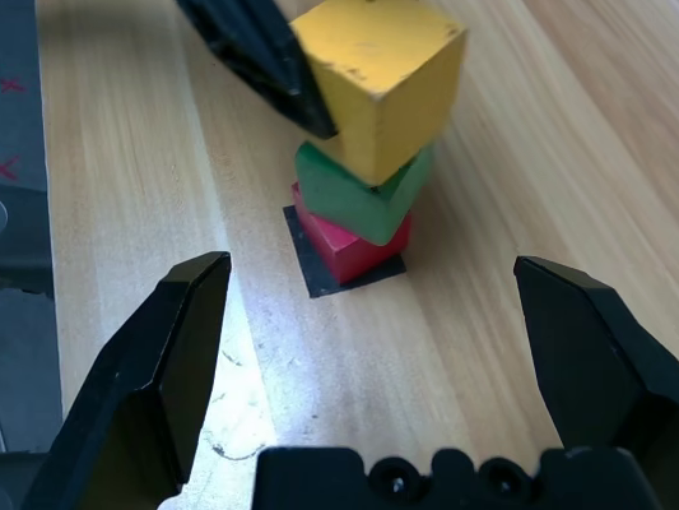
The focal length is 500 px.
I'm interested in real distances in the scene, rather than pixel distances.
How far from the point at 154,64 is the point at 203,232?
12.9 cm

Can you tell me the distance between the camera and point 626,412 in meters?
0.08

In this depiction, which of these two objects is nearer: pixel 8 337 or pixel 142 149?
pixel 142 149

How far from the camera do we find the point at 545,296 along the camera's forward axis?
115mm

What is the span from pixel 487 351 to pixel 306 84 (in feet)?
0.48

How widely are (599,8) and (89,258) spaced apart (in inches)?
13.34

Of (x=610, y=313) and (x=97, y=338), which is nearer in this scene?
(x=610, y=313)

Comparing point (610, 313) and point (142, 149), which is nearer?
point (610, 313)

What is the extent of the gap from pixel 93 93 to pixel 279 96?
0.702 ft

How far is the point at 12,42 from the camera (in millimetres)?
1446

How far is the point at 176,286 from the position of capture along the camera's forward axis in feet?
0.33

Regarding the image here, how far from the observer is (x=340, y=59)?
0.454 feet

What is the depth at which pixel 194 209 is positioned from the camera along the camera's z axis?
268mm

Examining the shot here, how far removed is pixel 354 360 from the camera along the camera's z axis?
0.755 ft

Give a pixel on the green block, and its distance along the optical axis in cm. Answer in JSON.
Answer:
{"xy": [363, 203], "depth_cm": 18.5}

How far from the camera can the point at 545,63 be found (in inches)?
11.81

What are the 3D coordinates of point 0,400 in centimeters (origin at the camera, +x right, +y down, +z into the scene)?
(-69.0, 29.7, 101.1)

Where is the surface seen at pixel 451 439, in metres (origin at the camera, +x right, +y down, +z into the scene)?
(0.047, 0.077, 0.214)
